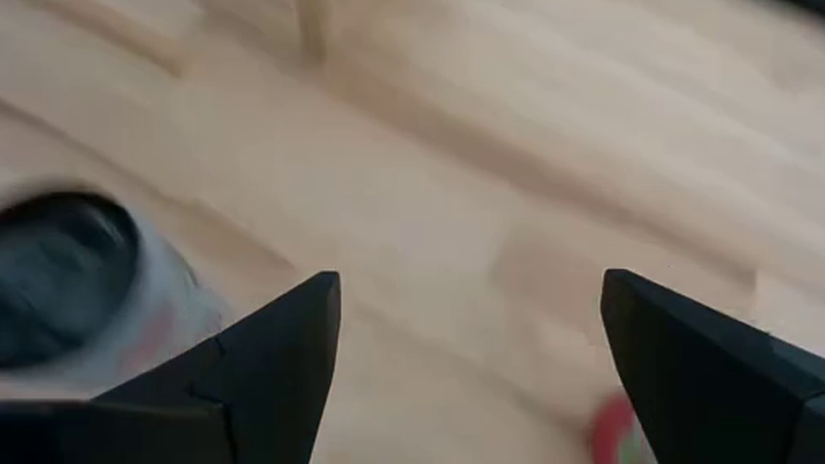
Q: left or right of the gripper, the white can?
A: left
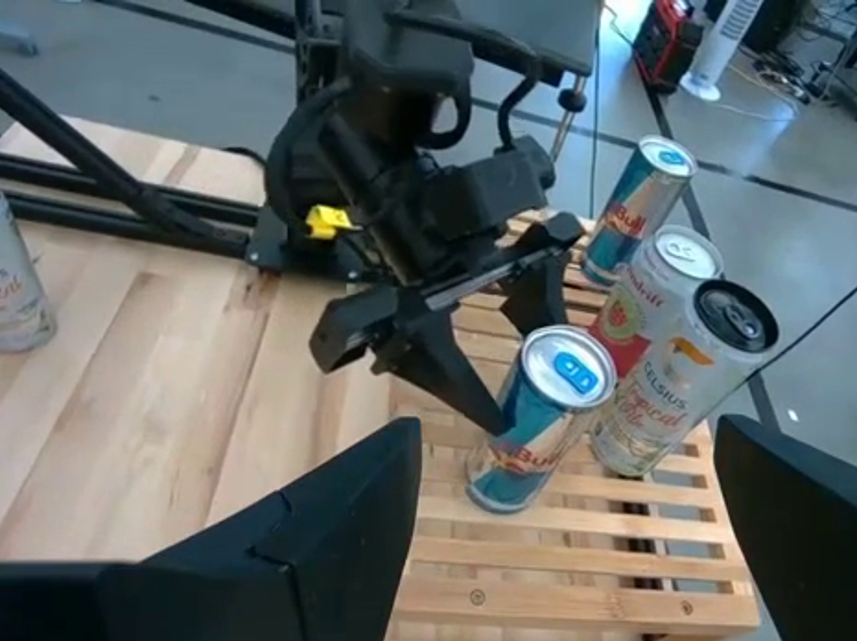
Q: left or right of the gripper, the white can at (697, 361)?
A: right
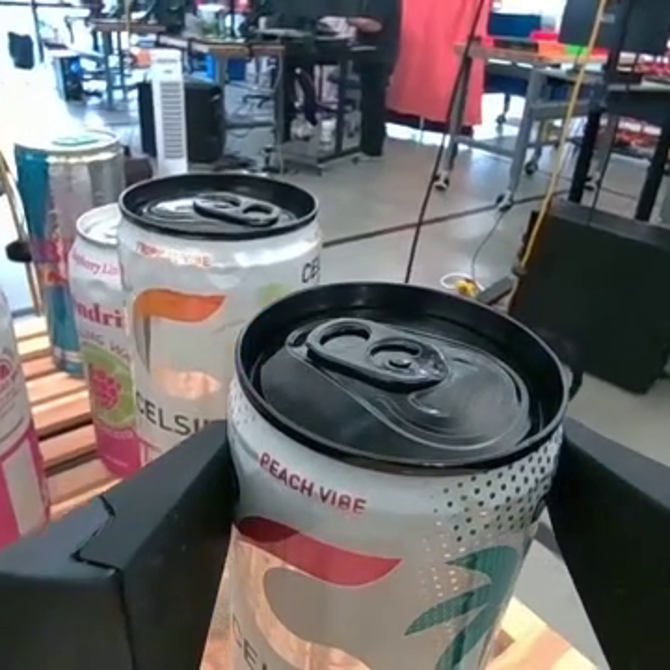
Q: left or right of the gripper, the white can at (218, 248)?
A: left
